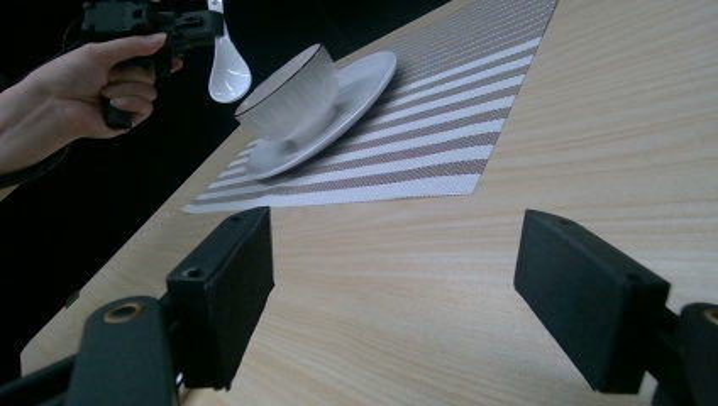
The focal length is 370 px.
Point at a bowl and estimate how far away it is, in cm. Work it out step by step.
Pixel: (285, 112)
Edges: (254, 135), (335, 72)
Size in pixels = sqrt((335 - 254)^2 + (135 - 72)^2) = 103 px
Real size ≈ 10.0 cm
Depth = focal length * real size / size in pixels = 370 * 10.0 / 103 = 35.9 cm
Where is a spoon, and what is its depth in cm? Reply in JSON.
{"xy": [231, 76], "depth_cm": 35.6}
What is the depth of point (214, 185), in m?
0.53
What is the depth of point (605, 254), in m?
0.07
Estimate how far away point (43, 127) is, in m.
0.33
